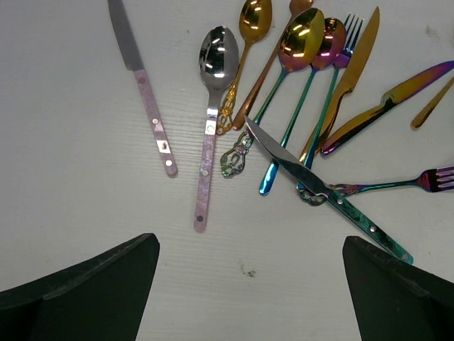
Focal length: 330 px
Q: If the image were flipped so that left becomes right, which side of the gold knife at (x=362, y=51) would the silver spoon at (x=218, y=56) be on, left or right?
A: right
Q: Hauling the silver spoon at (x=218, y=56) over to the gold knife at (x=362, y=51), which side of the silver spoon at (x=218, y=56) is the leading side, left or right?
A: right
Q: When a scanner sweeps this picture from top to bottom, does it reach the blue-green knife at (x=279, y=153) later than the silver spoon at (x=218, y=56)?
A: yes
